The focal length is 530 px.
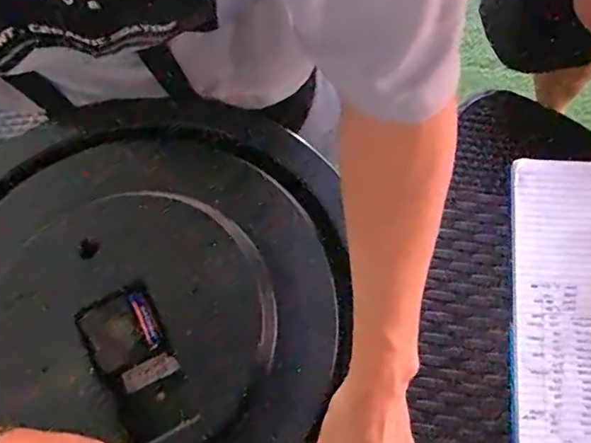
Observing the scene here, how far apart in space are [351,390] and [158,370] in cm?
18.0

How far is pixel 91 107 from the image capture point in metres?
0.560

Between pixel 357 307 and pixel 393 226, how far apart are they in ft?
0.244

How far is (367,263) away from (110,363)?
259 millimetres

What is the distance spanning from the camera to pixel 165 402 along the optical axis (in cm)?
47.3

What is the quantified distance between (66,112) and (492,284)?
44.0 cm

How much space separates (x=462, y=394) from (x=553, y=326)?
0.102 meters

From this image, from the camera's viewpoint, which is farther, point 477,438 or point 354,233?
point 477,438

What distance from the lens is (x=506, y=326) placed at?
18.12 inches

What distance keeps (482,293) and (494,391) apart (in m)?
0.090

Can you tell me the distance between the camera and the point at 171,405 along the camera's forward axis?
47.2 centimetres

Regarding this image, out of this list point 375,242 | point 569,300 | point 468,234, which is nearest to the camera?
point 375,242

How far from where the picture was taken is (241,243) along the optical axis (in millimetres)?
490

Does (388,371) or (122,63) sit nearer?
(388,371)

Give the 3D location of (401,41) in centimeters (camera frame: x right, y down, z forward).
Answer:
(5.3, -8.8, 26.0)

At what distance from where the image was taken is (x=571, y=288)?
447mm

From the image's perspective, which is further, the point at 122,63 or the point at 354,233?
the point at 122,63

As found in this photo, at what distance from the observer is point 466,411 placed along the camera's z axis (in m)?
0.454

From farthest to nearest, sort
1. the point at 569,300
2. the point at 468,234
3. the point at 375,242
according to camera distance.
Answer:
the point at 468,234
the point at 569,300
the point at 375,242

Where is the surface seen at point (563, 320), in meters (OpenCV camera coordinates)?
(0.238, 0.089, 0.439)

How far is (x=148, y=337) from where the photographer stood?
48.0cm

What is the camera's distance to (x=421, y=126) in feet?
0.979

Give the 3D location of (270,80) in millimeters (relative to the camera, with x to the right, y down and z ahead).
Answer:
(-21, -133, 522)
